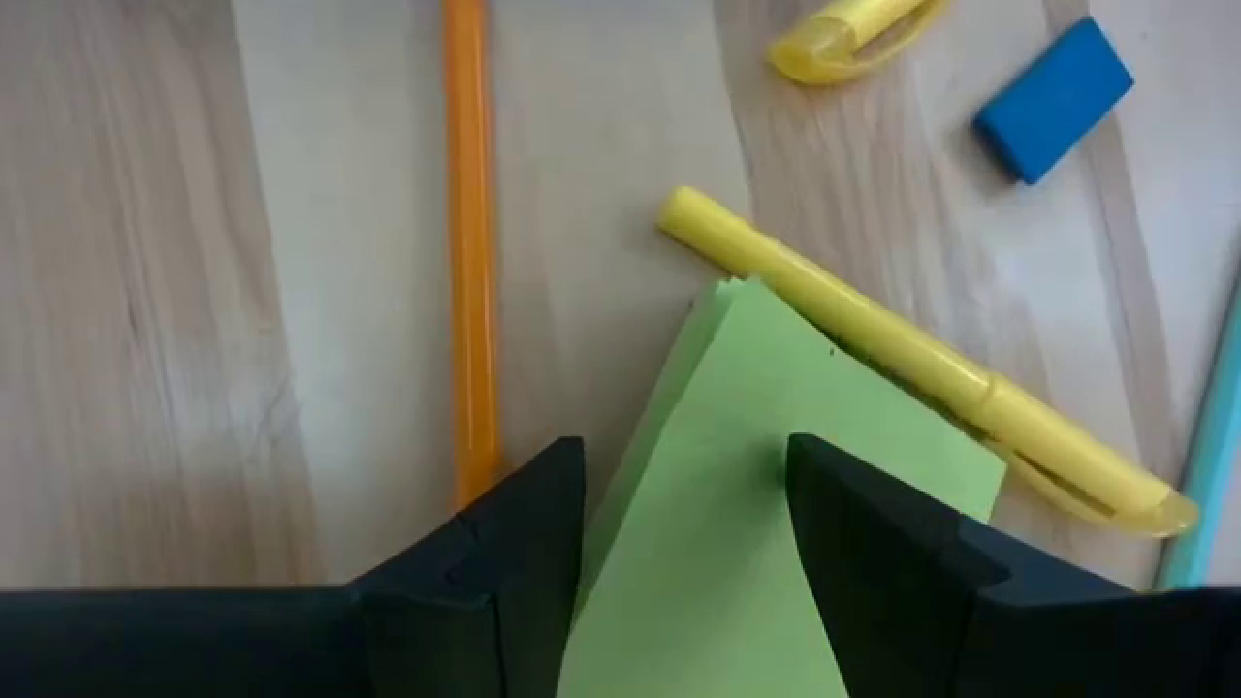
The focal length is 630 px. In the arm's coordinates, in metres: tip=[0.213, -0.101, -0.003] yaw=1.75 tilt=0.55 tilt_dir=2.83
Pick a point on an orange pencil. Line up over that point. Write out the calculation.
Orange pencil: at (466, 231)
Spot straight below the gripper: (684, 464)
Gap right in the picture ≈ -0.039 m
Gap up in the picture ≈ 0.040 m
Picture right, in the arm's axes = (cos(yaw), sin(yaw)) = (cos(1.75), sin(1.75)) = (-0.178, 0.984)
Picture up, in the arm's axes = (-sin(yaw), cos(yaw)) = (-0.984, -0.178)
Move = gap right × picture right + gap up × picture up = -0.039 × (-0.178, 0.984) + 0.040 × (-0.984, -0.178) = (-0.032, -0.045) m
New position = tip + move = (0.213, -0.101) + (-0.032, -0.045) = (0.181, -0.146) m
Length of the move = √((-0.032)² + (-0.045)²) = 0.055 m
Lined up before moving (within 0.02 m)? 0.055 ≥ 0.02, so no
